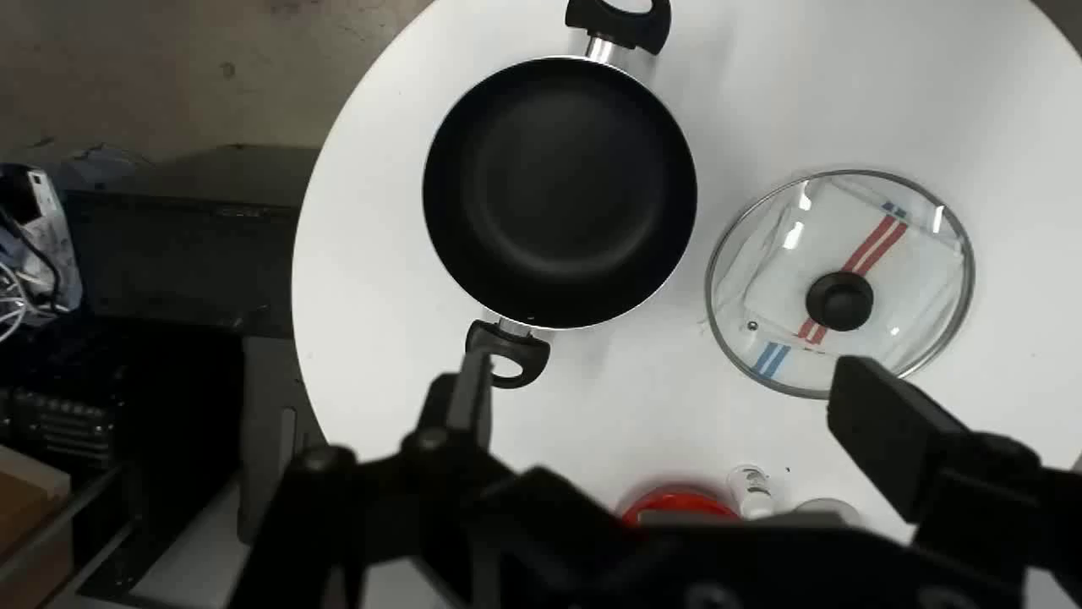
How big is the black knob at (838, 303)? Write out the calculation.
Physical size ≈ 5.8 cm
Edge pixels: (832, 329), (846, 272)
Size in the image = √((846 - 832)² + (329 - 272)²) = 59 px
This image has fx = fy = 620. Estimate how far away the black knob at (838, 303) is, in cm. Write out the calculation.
Depth = focal length × physical size / size in the image = 620 × 5.8 / 59 = 60.9 cm
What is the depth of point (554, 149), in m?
0.639
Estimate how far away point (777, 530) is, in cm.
9.6
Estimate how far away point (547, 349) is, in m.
0.632
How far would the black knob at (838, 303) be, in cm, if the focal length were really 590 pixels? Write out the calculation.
Depth = focal length × physical size / size in the image = 590 × 5.8 / 59 = 58.0 cm
